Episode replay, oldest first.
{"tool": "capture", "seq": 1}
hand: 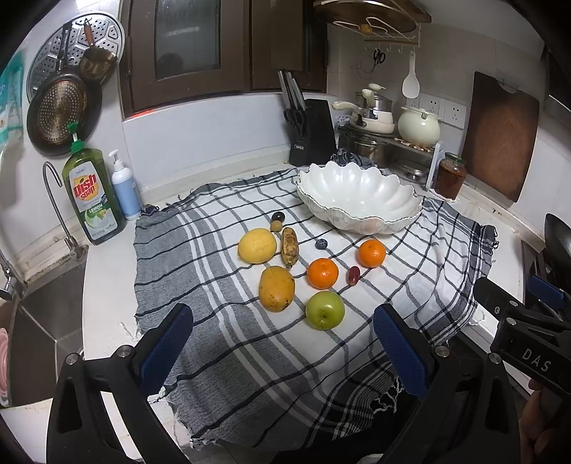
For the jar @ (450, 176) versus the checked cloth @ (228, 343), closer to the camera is the checked cloth.
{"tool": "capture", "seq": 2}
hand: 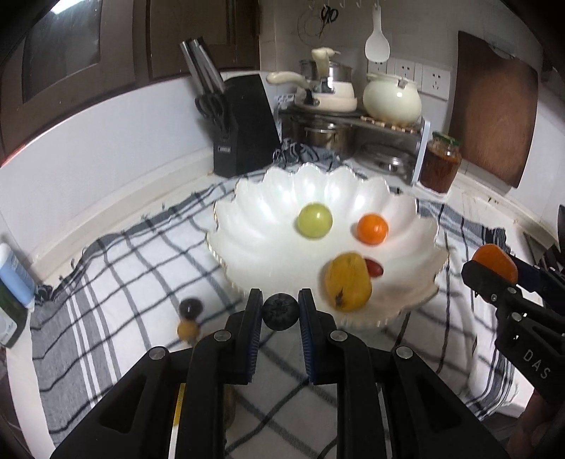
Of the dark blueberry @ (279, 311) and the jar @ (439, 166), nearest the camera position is the dark blueberry.
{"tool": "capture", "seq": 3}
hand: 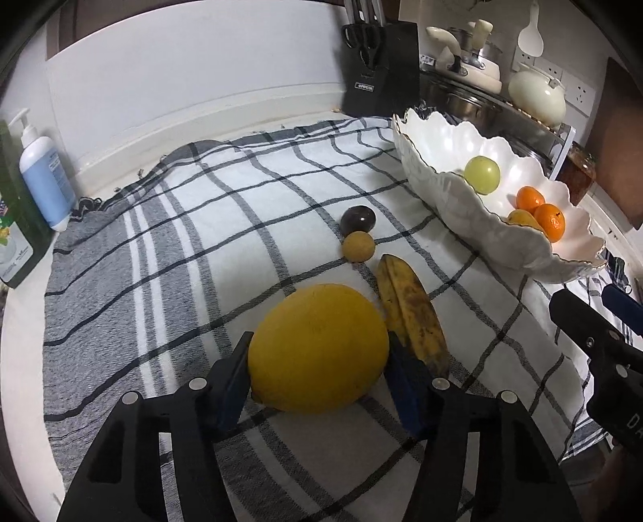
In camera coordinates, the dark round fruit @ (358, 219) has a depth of 17.8 centimeters.
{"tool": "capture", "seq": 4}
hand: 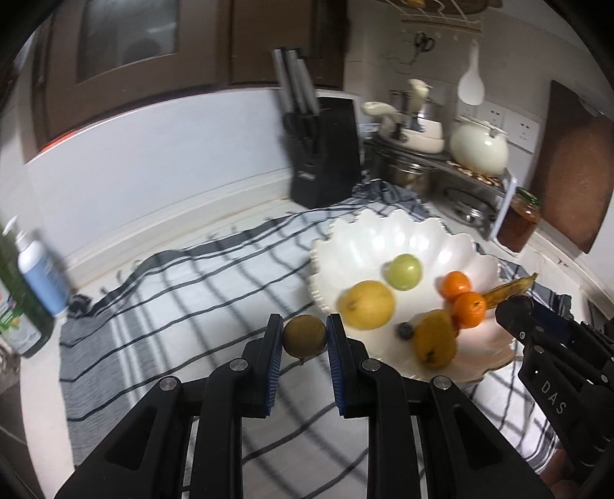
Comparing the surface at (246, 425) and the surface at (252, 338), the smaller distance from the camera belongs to the surface at (246, 425).
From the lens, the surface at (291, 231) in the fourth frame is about 40.7 centimeters away.
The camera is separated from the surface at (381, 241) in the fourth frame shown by 34.8 centimeters.
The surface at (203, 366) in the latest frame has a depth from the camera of 22.0 centimeters.
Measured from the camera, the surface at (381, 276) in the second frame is 24.6 centimeters away.
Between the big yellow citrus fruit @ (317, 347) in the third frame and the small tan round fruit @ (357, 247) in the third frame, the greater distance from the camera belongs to the small tan round fruit.
